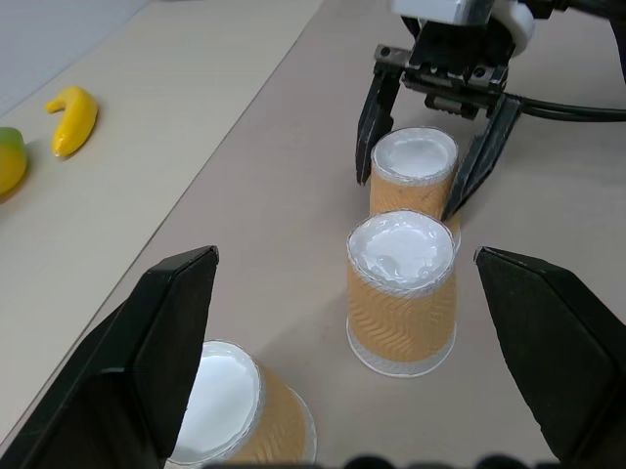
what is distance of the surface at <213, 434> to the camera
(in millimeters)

146 mm

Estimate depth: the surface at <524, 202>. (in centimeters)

29.3 cm

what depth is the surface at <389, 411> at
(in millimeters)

217 mm

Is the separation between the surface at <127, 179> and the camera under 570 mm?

yes

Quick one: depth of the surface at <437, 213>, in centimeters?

24.0 cm

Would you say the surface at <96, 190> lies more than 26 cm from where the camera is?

yes

